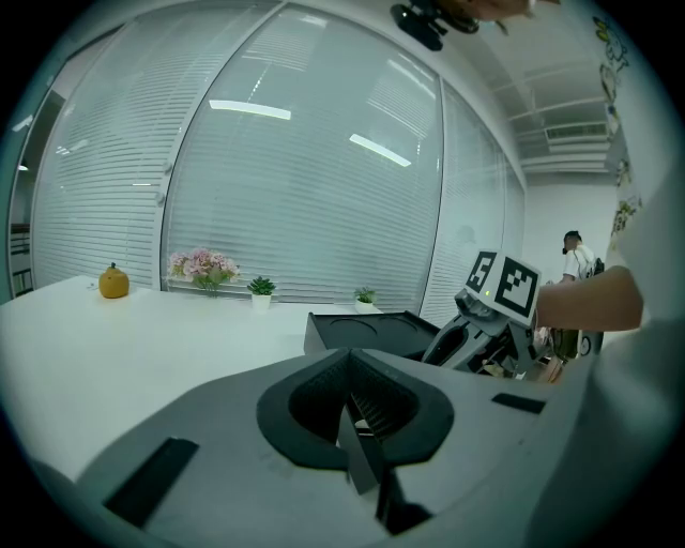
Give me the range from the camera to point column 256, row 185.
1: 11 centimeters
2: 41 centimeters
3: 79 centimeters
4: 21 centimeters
2
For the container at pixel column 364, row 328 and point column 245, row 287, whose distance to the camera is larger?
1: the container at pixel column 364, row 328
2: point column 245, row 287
2
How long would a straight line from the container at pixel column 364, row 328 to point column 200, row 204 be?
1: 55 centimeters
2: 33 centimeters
1
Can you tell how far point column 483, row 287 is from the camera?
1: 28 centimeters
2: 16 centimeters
2
